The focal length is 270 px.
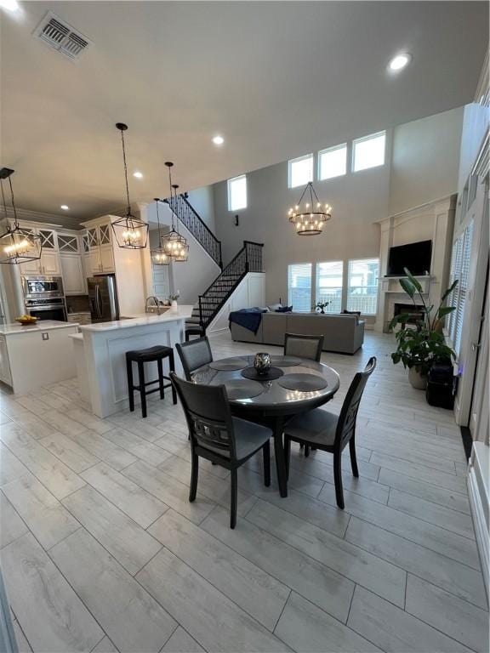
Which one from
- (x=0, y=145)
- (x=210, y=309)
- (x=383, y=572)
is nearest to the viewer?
(x=383, y=572)

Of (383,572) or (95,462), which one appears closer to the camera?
(383,572)

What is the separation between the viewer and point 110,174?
4355 millimetres

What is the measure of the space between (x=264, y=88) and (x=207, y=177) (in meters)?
2.27

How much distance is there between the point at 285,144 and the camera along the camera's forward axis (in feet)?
11.7

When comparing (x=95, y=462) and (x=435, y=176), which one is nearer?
(x=95, y=462)

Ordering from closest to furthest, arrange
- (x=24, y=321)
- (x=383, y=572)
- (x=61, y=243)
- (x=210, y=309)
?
(x=383, y=572) < (x=24, y=321) < (x=61, y=243) < (x=210, y=309)

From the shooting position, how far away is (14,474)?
2.24 metres

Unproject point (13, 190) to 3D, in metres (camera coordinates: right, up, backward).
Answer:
(-4.18, 2.44, -4.82)

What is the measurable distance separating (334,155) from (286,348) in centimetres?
815

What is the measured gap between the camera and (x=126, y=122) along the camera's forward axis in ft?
9.82

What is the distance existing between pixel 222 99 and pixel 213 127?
497 mm

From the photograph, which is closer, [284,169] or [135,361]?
[135,361]

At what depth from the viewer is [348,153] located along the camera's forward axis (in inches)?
320

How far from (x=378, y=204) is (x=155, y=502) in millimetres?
8908

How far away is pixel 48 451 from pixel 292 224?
8.96 metres

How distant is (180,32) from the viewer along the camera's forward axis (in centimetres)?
199

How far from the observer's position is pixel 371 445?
2492 millimetres

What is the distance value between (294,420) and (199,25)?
2.97 metres

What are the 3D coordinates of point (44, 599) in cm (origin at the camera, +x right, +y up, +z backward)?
(-101, -137, -134)

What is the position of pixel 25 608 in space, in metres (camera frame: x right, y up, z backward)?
(-1.08, -1.39, -1.31)

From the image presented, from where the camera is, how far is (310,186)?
8570 mm

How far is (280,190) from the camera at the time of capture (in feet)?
30.9
